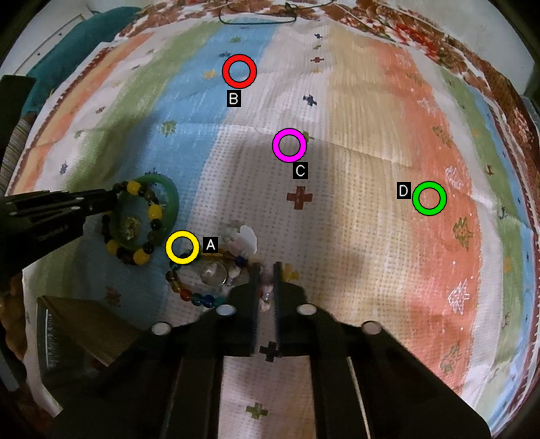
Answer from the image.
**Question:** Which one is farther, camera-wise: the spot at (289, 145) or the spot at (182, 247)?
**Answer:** the spot at (289, 145)

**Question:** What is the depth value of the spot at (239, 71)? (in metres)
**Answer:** around 0.22 m

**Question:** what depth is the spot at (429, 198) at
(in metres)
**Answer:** around 0.16 m

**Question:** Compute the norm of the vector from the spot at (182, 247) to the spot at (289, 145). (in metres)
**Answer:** around 0.12 m

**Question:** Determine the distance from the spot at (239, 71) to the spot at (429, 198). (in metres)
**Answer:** around 0.27 m

